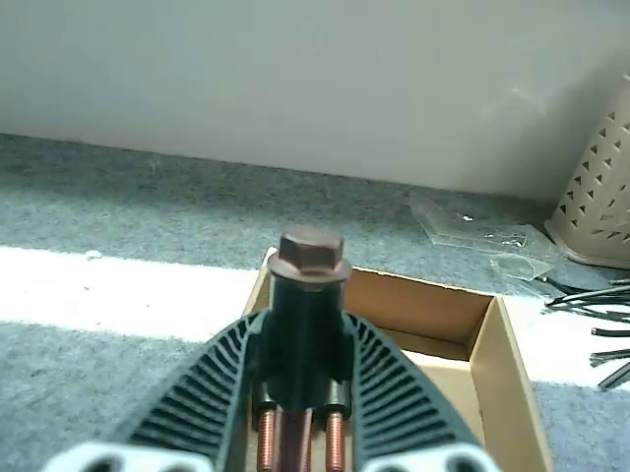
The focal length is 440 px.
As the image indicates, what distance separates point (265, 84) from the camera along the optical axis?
16.83 inches

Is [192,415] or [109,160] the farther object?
[109,160]

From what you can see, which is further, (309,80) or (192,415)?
(309,80)

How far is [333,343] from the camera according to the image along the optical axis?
11.6 cm

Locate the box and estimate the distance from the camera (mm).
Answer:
(497, 369), 258 mm

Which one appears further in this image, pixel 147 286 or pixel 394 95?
pixel 394 95

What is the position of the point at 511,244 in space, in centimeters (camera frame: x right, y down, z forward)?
(17.6, 0.7, 42.2)

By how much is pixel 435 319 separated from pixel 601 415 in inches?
4.68

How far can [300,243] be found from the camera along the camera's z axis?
106 mm

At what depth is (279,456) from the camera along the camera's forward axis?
129 mm

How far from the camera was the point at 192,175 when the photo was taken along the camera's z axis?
438 millimetres

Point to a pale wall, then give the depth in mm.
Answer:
(296, 80), 427 mm

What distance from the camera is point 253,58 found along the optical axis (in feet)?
1.356

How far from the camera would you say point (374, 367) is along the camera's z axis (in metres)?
0.101

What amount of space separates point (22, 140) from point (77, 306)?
10.01 inches

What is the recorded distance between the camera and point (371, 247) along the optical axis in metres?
0.389

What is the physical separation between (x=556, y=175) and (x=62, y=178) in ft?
1.650

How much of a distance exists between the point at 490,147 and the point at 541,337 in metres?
0.222

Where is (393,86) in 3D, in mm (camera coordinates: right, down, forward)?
(65, -147, 433)
